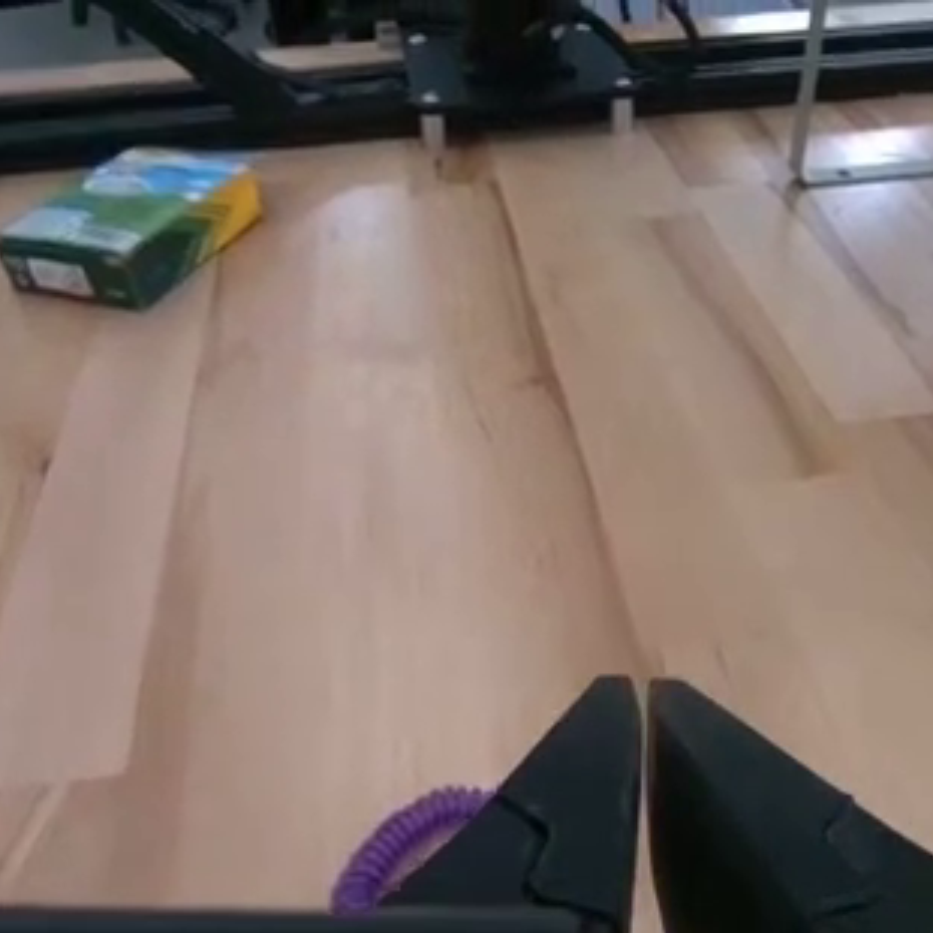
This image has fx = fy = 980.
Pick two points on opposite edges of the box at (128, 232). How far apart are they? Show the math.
Physical size: about 11.3 cm
Edges: (39, 290), (241, 160)
Apparent size = sqrt((241 - 39)^2 + (290 - 160)^2) = 240 px
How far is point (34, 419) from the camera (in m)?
0.361
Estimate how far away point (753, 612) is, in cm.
28.4
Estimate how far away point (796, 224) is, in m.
0.465
